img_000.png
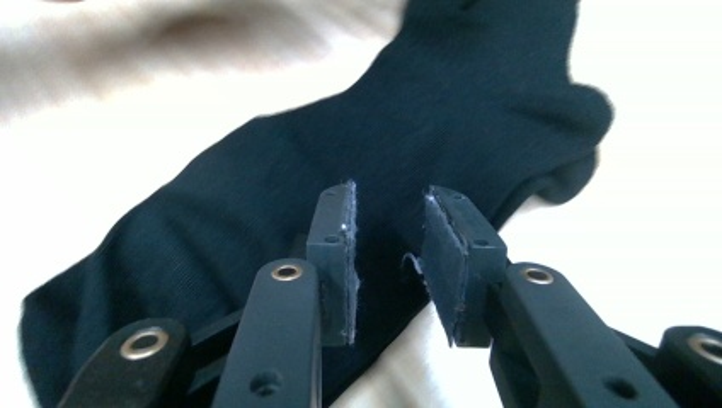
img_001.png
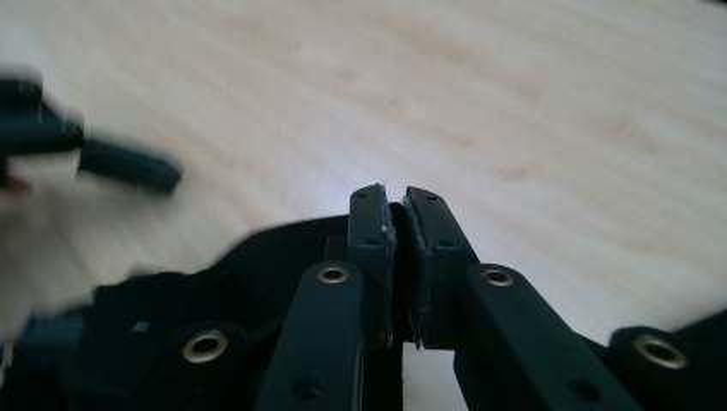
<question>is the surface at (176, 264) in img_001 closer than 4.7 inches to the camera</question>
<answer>No.</answer>
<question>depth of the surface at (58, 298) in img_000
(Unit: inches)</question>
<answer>3.7</answer>
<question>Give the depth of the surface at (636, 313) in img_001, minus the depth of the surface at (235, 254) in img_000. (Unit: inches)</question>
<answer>2.0</answer>
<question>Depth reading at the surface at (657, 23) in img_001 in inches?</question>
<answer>10.3</answer>
